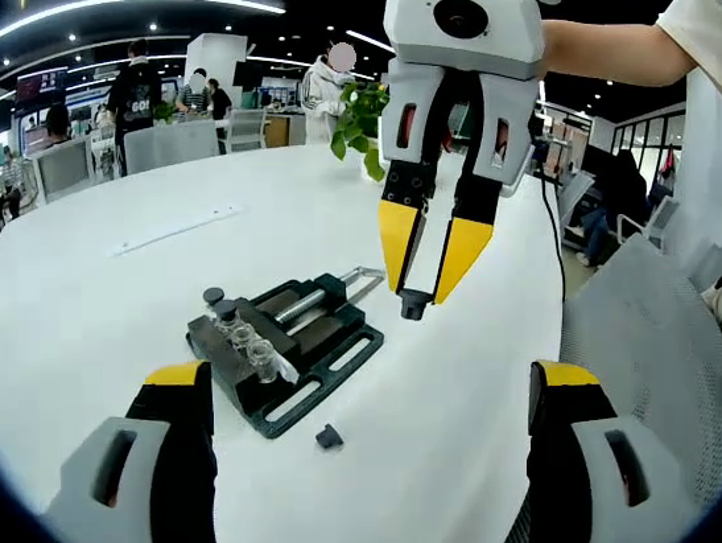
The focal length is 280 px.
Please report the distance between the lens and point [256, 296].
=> 31.7 centimetres
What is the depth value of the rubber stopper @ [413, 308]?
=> 15.1 centimetres
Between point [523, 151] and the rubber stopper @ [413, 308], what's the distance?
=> 10.2 centimetres
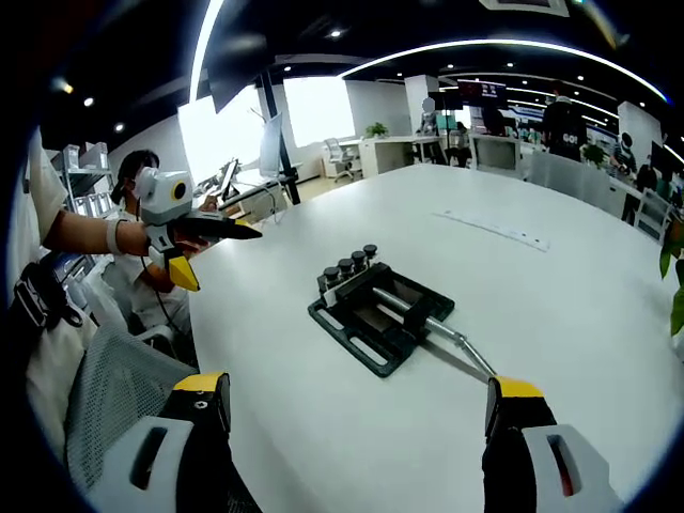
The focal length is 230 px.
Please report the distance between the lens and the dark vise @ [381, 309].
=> 26.1 centimetres
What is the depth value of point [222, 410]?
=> 7.5 centimetres
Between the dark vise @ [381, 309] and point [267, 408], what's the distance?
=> 17.3 centimetres
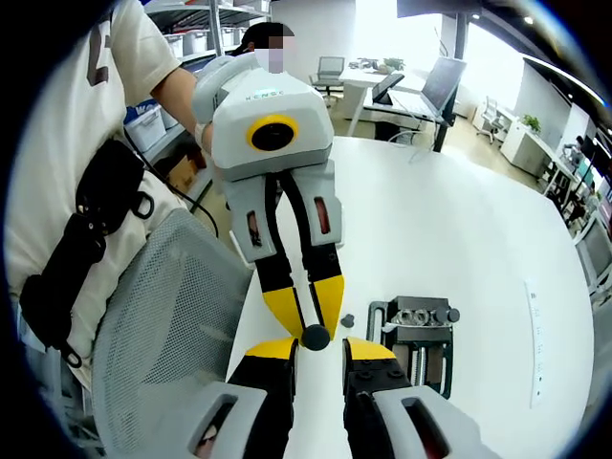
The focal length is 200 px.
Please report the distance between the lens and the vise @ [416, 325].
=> 21.5 centimetres
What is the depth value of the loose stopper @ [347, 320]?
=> 25.8 centimetres
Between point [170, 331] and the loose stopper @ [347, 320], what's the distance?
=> 25.4 centimetres
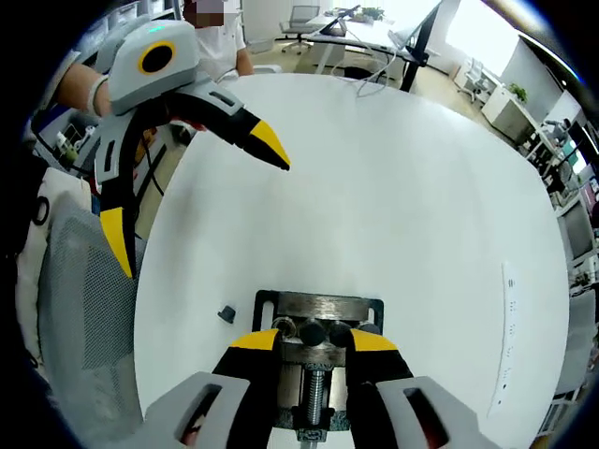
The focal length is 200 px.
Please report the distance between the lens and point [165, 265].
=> 21.1 centimetres
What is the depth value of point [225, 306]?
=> 19.8 centimetres
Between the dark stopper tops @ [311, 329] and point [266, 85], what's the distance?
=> 48.9 centimetres
